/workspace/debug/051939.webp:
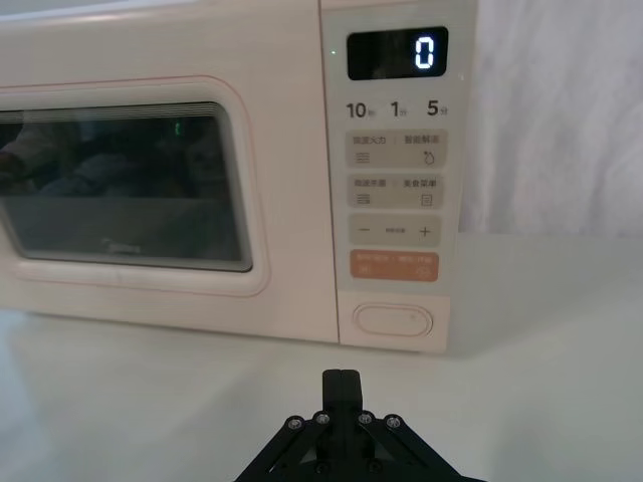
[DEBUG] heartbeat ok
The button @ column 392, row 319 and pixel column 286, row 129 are 153 millimeters apart.
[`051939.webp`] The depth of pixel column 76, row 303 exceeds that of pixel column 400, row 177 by 119 millimeters.
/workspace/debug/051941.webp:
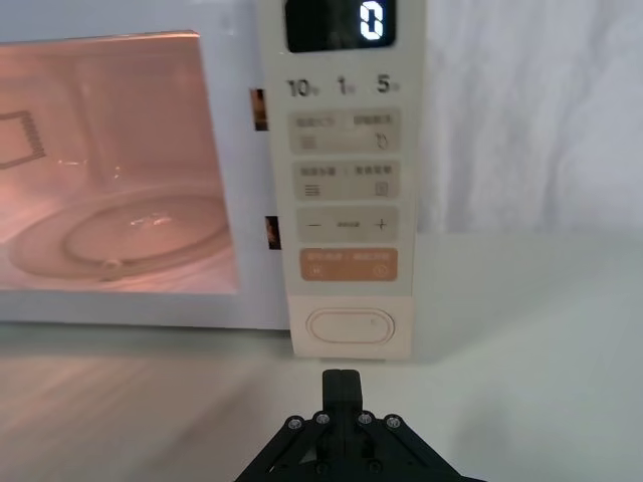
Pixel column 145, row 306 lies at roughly 287 millimeters from the camera.
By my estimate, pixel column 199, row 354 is 306 millimeters from the camera.
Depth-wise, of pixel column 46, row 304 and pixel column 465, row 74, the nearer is pixel column 46, row 304.
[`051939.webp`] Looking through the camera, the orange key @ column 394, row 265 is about 268 millimeters away.
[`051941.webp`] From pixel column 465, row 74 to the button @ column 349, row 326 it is 394 millimeters.
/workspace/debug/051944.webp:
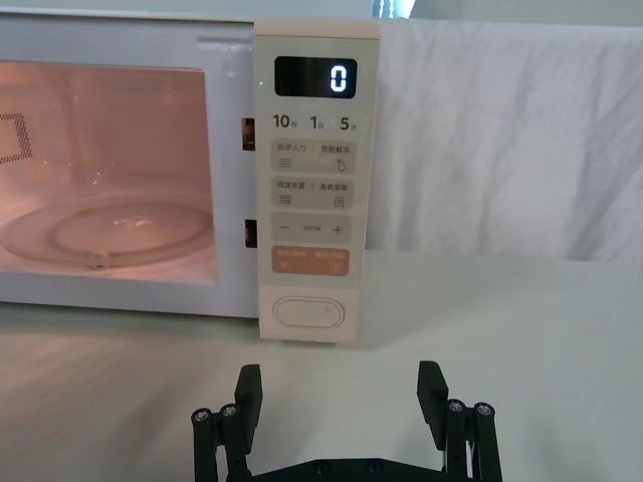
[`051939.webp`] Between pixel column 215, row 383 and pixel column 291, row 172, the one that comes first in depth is pixel column 291, row 172.
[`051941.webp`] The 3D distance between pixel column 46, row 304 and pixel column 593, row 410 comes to 394 millimeters.
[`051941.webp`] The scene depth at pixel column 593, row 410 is 255 millimeters.
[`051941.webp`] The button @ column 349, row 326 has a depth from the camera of 272 millimeters.
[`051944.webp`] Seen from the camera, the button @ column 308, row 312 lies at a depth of 322 millimeters.
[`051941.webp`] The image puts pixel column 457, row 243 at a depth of 475 millimeters.
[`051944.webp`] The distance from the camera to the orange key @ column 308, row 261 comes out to 304 millimeters.
